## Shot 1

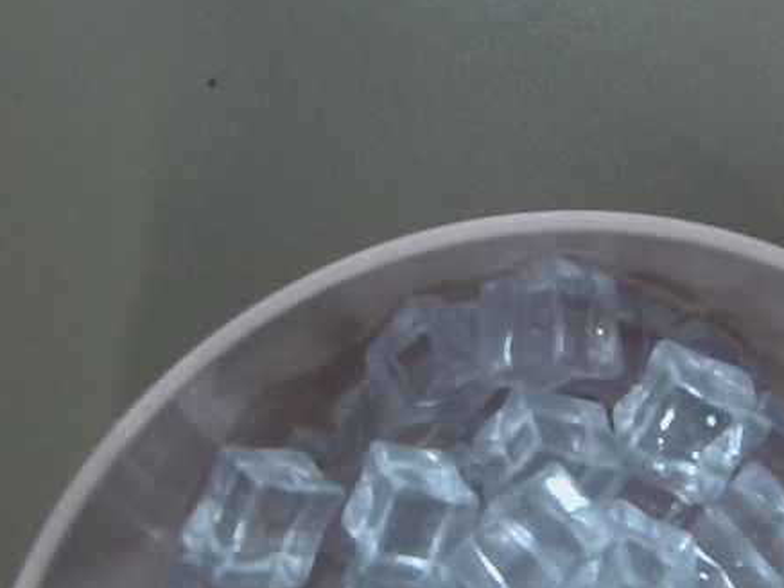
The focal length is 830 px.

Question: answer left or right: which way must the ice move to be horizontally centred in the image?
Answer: Right

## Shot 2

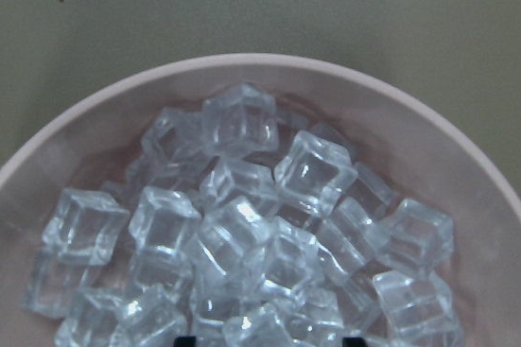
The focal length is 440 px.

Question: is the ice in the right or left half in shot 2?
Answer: Right

